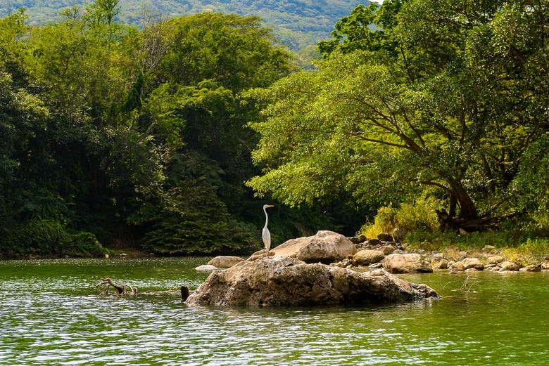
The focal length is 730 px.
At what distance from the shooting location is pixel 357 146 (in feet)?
124

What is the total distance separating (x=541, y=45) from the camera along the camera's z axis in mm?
28828

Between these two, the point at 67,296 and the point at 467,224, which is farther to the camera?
the point at 467,224

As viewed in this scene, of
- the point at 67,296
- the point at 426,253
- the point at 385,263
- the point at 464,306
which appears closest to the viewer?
the point at 464,306

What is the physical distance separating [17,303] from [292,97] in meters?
25.0

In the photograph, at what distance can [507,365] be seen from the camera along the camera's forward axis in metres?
10.3

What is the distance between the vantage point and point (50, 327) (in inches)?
559

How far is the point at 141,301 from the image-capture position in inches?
738

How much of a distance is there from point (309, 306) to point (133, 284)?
30.8 feet

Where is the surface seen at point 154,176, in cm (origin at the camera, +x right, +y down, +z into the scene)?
(-885, -47, 5384)

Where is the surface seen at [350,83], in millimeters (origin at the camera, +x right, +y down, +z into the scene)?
(3325, -4393, 32094)

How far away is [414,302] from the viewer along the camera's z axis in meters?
17.7

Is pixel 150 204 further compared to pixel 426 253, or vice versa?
pixel 150 204

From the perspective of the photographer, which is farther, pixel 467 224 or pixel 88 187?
pixel 88 187

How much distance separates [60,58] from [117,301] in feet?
129

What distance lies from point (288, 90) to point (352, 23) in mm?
7945

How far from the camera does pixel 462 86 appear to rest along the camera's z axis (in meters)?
29.1

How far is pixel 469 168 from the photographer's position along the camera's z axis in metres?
33.7

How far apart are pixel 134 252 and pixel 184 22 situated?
78.9 feet

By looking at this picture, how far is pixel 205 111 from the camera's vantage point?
204 ft

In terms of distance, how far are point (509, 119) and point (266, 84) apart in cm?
3616

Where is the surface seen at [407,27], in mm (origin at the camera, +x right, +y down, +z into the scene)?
(6136, -7156, 33594)

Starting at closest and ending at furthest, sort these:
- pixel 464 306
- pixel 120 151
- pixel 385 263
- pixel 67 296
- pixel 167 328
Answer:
pixel 167 328, pixel 464 306, pixel 67 296, pixel 385 263, pixel 120 151
